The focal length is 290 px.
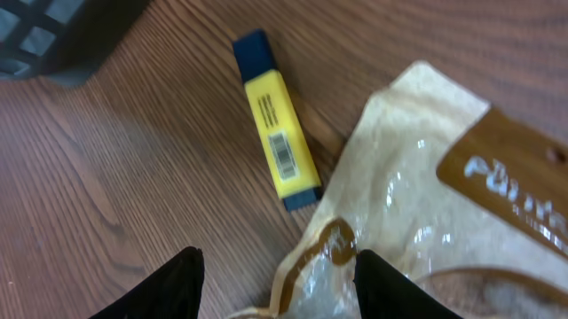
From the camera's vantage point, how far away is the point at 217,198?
192 mm

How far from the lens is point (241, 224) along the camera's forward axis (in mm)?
183

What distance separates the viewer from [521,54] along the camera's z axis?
146mm

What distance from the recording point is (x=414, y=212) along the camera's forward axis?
4.88 inches

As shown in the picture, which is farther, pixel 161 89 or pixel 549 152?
pixel 161 89

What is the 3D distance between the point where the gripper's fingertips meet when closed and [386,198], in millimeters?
62

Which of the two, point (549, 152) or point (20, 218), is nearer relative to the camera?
point (549, 152)

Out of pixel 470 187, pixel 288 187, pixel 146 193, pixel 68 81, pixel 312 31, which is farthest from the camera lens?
pixel 68 81

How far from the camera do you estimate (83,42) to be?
228 millimetres

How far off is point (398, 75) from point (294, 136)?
0.230ft

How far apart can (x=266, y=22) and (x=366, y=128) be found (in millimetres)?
113

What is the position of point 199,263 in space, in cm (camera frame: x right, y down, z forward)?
(-2.6, 3.4, 9.2)

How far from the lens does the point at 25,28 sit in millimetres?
193

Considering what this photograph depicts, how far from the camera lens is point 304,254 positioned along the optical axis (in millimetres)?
151

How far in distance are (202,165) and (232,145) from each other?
26 mm

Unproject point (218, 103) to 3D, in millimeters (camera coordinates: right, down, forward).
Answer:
(-45, -39, 205)

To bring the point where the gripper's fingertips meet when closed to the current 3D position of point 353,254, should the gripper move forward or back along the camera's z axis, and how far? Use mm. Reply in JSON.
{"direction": "forward", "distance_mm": 40}

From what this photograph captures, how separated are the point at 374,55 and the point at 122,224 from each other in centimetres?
21.5

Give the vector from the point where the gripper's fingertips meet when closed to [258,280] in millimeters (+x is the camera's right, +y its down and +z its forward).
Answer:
(-14, 39, 78)

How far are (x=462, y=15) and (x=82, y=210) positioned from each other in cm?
30.1

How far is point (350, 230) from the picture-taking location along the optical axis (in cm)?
13.8

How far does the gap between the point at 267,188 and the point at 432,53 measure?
0.406 feet

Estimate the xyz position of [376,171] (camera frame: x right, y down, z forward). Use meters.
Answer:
(0.045, 0.006, 0.135)

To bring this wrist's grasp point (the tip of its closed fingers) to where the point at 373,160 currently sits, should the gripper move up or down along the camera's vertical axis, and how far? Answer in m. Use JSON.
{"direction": "up", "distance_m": 0.034}

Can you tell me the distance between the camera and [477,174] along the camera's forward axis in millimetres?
114

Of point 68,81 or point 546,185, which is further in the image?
point 68,81

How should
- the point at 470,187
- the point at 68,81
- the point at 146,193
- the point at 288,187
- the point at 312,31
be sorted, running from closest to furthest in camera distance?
the point at 470,187 → the point at 288,187 → the point at 312,31 → the point at 146,193 → the point at 68,81
